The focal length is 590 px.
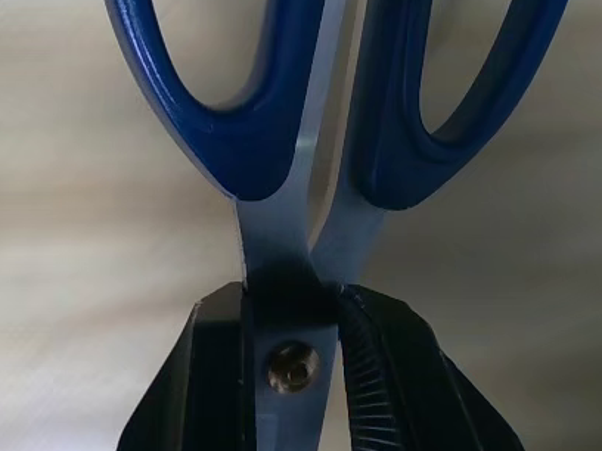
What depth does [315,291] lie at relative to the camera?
0.098 meters

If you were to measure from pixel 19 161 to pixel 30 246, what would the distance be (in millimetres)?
20

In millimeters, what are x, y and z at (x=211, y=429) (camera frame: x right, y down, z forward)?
(-10, 22, 62)

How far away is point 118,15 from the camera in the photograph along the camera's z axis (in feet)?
0.225

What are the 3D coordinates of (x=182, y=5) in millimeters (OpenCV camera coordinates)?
(-28, -52, 138)

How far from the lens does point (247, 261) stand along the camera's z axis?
0.303ft

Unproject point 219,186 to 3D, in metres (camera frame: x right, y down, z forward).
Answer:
(-0.012, -0.006, 0.085)

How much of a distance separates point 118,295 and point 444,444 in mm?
91

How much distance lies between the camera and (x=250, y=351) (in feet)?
0.244

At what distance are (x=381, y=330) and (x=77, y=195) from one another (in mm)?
85

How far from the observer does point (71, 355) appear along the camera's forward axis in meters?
0.131

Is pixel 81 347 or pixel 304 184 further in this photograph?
pixel 81 347

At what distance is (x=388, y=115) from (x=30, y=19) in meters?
0.094

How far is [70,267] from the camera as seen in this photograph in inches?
5.19

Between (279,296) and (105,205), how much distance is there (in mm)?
59

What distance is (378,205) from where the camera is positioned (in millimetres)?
92

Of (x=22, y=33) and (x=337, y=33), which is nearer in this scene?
(x=337, y=33)

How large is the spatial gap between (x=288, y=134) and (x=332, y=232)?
0.74 inches

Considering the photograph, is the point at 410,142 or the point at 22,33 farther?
the point at 22,33

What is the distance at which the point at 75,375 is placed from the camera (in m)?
0.131

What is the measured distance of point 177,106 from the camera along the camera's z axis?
75mm
